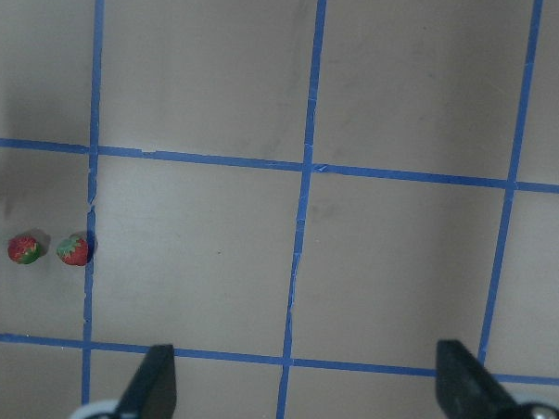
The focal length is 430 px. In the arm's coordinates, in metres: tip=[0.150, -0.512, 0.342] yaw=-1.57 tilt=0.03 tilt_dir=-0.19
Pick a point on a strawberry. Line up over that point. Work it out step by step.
Strawberry: pixel (71, 251)
Going straight down, the gripper lands at: (282, 226)
Offset right in the image ≈ -0.235 m
Offset up in the image ≈ -0.019 m
Image right, in the arm's axes = (cos(yaw), sin(yaw)) = (cos(-1.57), sin(-1.57)) = (0.001, -1.000)
Image up, in the arm's axes = (-sin(yaw), cos(yaw)) = (1.000, 0.001)
Move = offset right * image right + offset up * image up = -0.235 * (0.001, -1.000) + (-0.019) * (1.000, 0.001) = (-0.019, 0.235) m
Goal = tip + move = (0.150, -0.512) + (-0.019, 0.235) = (0.131, -0.277) m
Distance to move = sqrt((-0.019)^2 + 0.235^2) = 0.236 m
Lined up before moving (within 0.02 m)? 0.236 >= 0.02, so no
